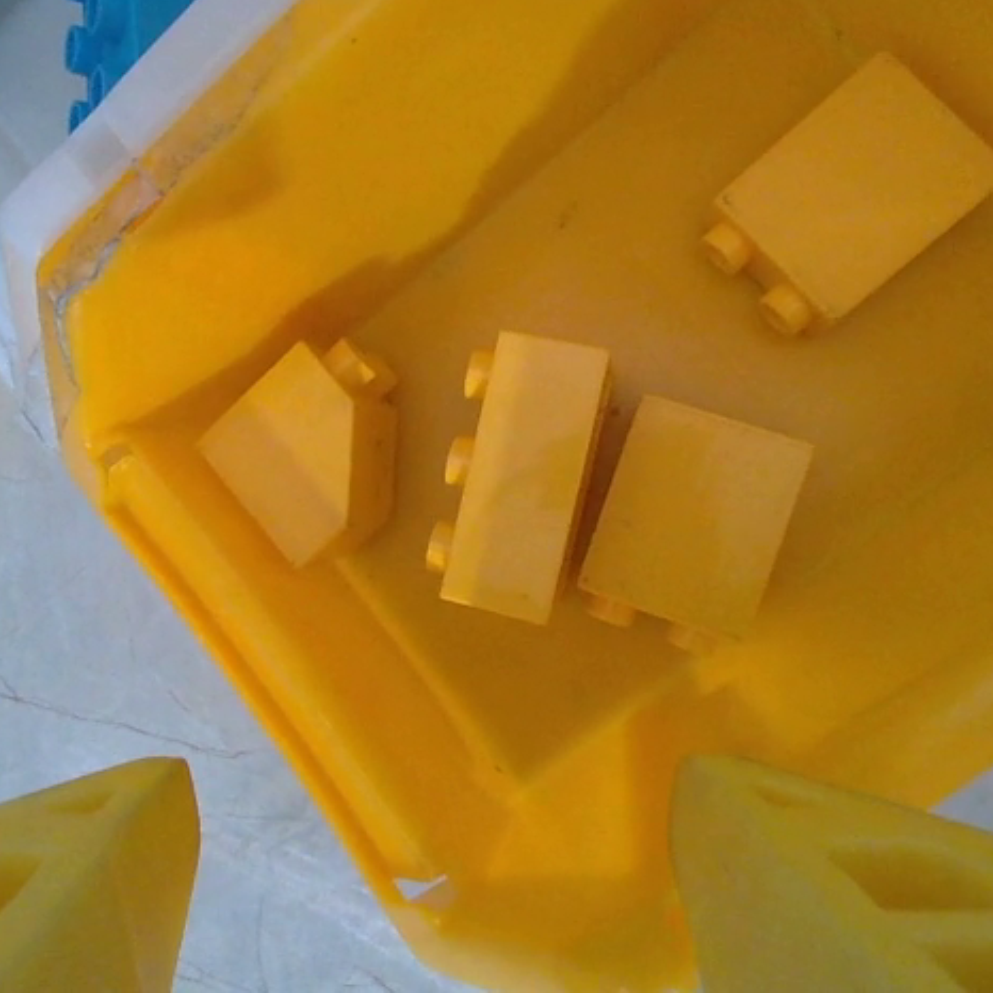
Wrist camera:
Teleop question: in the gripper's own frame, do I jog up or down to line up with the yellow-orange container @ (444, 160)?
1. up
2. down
1
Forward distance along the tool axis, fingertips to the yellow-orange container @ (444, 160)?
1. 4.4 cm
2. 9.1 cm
2
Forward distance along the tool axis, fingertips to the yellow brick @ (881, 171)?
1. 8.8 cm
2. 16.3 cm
1
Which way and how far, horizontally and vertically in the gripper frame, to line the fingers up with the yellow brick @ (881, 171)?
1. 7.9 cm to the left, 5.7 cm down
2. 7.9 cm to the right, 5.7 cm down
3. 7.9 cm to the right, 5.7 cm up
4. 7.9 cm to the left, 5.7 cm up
3
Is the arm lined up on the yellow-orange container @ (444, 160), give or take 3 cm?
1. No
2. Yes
1
